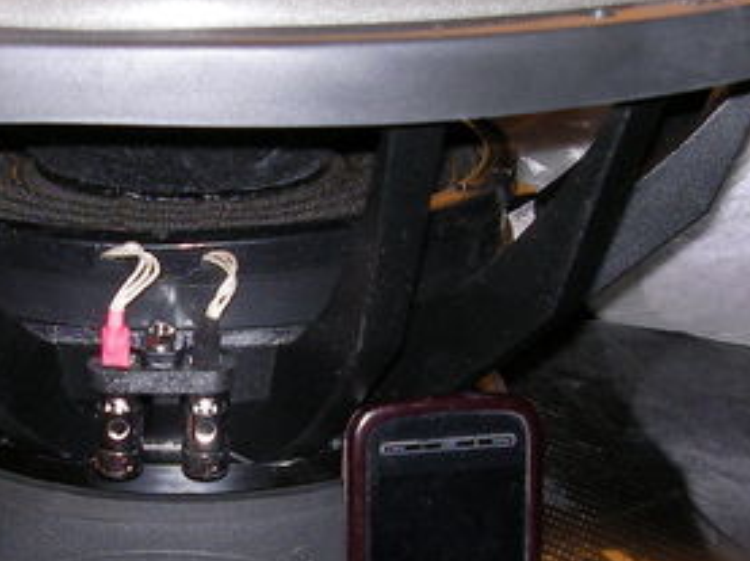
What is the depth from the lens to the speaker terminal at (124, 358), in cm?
52.6
